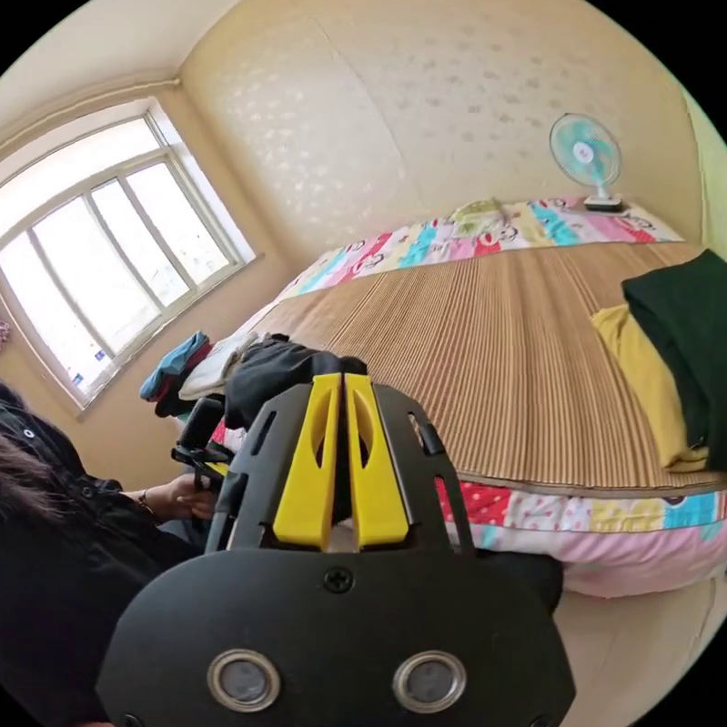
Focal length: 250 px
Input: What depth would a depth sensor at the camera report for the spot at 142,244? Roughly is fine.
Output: Somewhere near 5ft.
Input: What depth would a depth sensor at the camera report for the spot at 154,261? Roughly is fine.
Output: Somewhere near 5ft.
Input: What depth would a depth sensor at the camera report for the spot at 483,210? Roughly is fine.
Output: Somewhere near 4ft.
